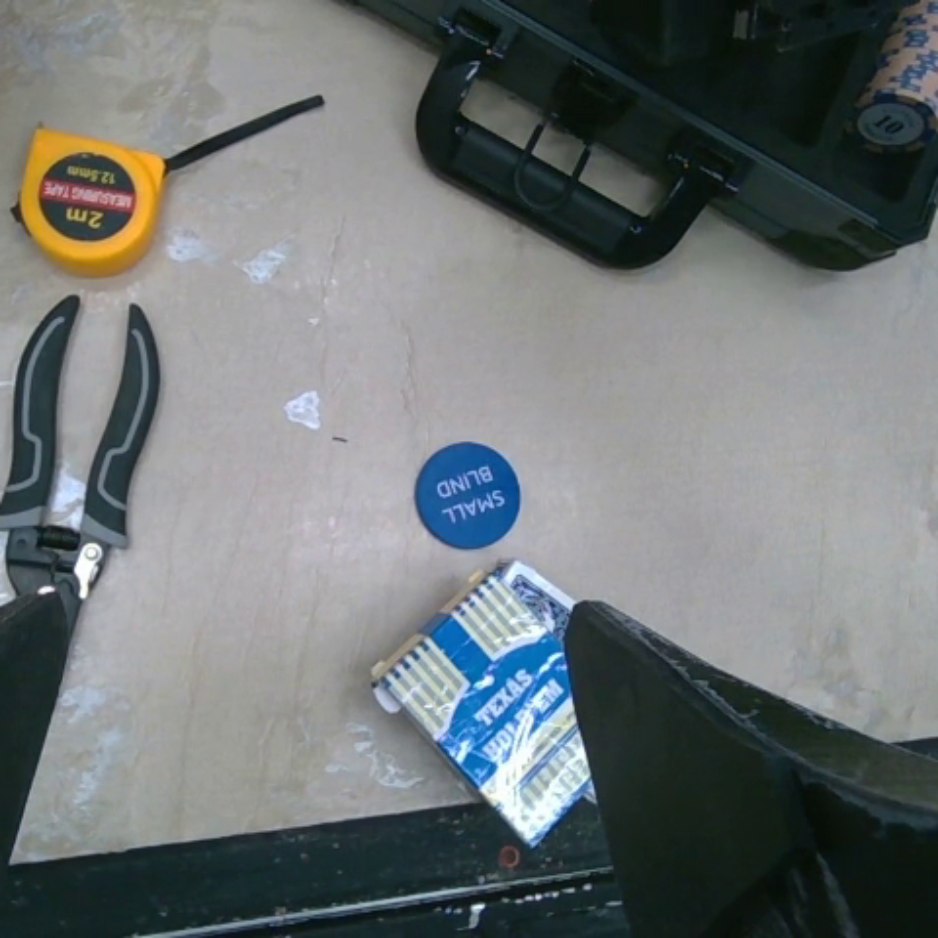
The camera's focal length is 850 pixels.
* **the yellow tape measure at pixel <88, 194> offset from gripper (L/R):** 11 cm to the left
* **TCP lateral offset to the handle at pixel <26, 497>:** 13 cm to the left
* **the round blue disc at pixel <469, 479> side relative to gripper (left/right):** Right
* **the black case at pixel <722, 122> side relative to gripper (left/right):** Right
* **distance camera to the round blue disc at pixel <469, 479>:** 39 cm
